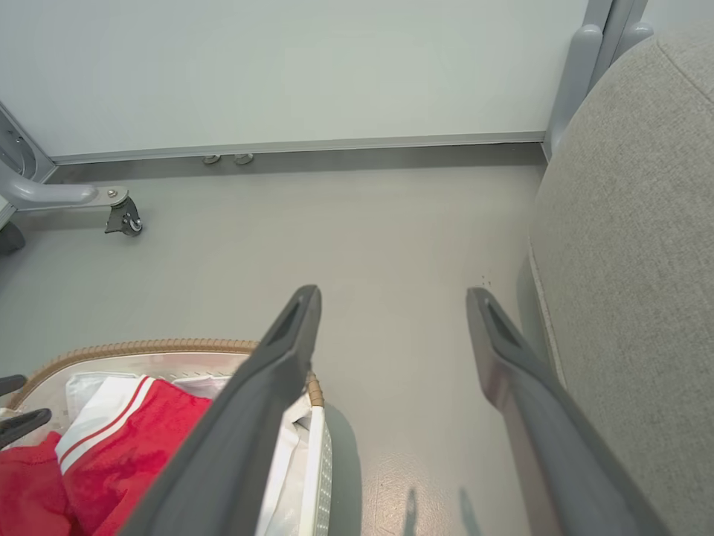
farther of the seat at (708, 261) and the basket at (126, 348) ... the basket
the wall at (275, 67) depth estimate ... 0.54 metres
measured depth of the clothing at (120, 439) ... 0.33 metres
distance camera to the caster wheel at (126, 218) ... 0.64 metres
camera range to pixel (518, 116) ... 0.56 metres
pixel (53, 147) distance to camera ... 0.70 metres
